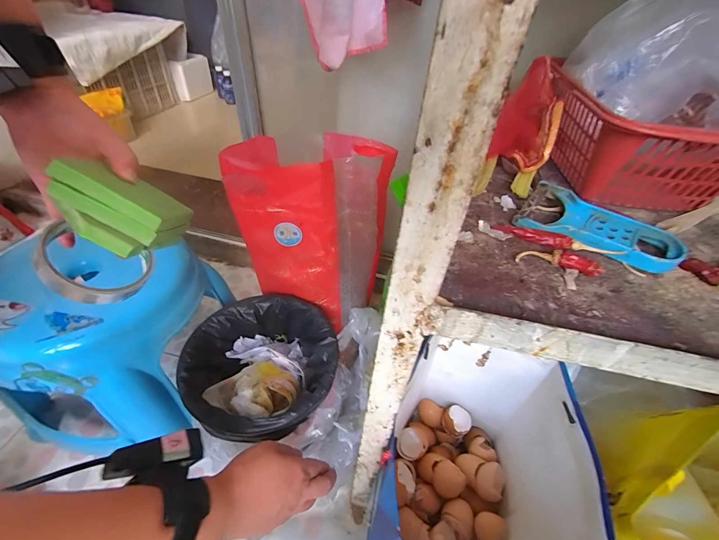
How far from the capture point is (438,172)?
0.123 meters

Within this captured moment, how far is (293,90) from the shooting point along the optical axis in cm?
57.0

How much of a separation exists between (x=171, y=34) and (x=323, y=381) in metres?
1.773

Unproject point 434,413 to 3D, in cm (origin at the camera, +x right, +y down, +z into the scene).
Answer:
(12.8, 24.3, 54.5)

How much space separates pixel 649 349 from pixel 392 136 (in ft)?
1.642

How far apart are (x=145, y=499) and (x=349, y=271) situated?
0.355m

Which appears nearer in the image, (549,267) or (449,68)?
(449,68)

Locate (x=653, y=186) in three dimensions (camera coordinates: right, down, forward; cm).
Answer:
(23.2, -6.5, 25.3)

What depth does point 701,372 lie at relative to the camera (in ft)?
0.539

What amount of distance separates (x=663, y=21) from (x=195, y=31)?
202.5 centimetres

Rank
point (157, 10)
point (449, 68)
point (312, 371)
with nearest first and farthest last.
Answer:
point (449, 68), point (312, 371), point (157, 10)

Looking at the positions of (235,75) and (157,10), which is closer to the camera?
(235,75)

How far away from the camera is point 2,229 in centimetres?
82.5

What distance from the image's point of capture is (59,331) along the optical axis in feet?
1.218

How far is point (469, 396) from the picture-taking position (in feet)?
1.703

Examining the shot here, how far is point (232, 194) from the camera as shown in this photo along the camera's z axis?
43.3 centimetres

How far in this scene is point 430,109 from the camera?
11.1 centimetres

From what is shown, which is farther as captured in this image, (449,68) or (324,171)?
(324,171)

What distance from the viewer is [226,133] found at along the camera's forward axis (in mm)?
1825

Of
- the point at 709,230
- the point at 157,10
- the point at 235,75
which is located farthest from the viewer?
the point at 157,10

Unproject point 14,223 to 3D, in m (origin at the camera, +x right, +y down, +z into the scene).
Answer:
(-0.919, -0.123, 0.863)

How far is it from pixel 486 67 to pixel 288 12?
547mm

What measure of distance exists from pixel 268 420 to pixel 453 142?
1.215 ft
